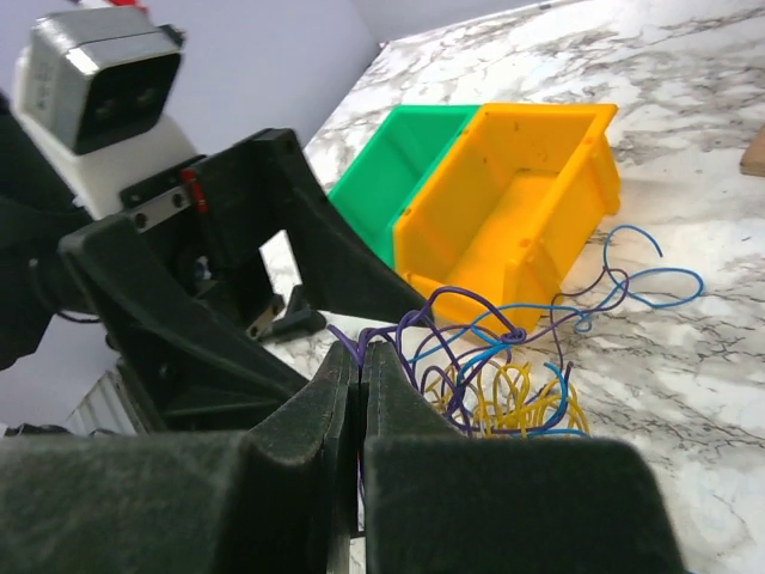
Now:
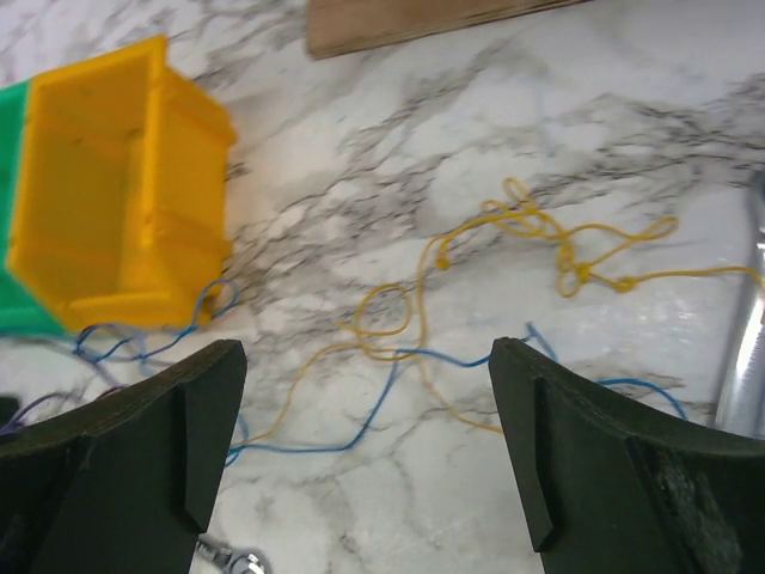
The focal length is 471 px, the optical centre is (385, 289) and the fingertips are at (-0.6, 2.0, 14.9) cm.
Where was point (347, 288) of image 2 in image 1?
[665, 399]
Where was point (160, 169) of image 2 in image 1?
[555, 208]
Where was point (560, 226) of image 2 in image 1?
out of view
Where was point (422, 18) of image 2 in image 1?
out of view
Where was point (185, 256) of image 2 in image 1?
[529, 287]
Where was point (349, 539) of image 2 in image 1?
out of view
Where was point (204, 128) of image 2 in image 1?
[599, 192]
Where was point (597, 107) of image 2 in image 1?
out of view
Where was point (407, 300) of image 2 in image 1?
[734, 450]
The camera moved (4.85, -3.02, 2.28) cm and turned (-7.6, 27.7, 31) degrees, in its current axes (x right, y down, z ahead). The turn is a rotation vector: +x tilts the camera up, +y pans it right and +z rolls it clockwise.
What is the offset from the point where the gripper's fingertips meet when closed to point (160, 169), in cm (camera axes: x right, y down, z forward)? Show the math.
In image 1: (555, 208)
Lens distortion: small
With the camera's turn undone = (555, 208) rotated by (7.6, -27.7, -31) degrees = (249, 130)
Parallax in x = 249 - 160 = 89 px
Pixels from centre = 249 - 385 = -136 px
Depth = (focal length × move right - pixels from centre × move ahead) / parallax = (471 × 4.85 - (-136) × 2.28) / 89 = (2284.35 - (-310.08)) / 89 = 2594.43 / 89 = 29.2 cm
Right of the camera = (x - centre x) × depth / focal length = (160 - 385) × 29.2 / 471 = -13.9 cm
Down from the camera = (y - centre y) × depth / focal length = (169 - 289) × 29.2 / 471 = -7.4 cm
From the fingertips = (right, down, depth) - fingertips = (-13.9, -7.4, 29.2) - (-0.6, 2.0, 14.9) = (-13.3, -9.4, 14.3) cm
Would closing now pinch that exact spot? no
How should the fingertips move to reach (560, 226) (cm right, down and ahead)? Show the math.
In image 1: out of view, so can't triangulate
Depth ≈ 26.5 cm
Right of the camera = (x - centre x) × depth / focal length = (560 - 385) × 26.5 / 471 = 9.8 cm
Down from the camera = (y - centre y) × depth / focal length = (226 - 289) × 26.5 / 471 = -3.5 cm
From the fingertips = (right, down, depth) - fingertips = (9.8, -3.5, 26.5) - (-0.6, 2.0, 14.9) = (10.4, -5.5, 11.6) cm
Would closing now pinch that exact spot? no
